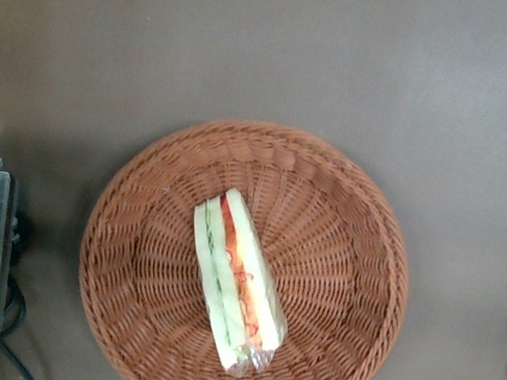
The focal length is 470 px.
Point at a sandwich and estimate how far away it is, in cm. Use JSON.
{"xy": [247, 321], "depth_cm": 35.6}
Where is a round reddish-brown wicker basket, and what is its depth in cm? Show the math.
Pixel: (325, 222)
Edges: (80, 275), (406, 275)
Span in pixels = 406 − 80 = 326 px
Physical span ≈ 28.9 cm
Distance from the camera = focal length × physical span ÷ span in pixels = 470 × 28.9 ÷ 326 = 41.7 cm
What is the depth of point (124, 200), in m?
0.408
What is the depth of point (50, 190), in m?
0.456
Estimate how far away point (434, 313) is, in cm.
47.1
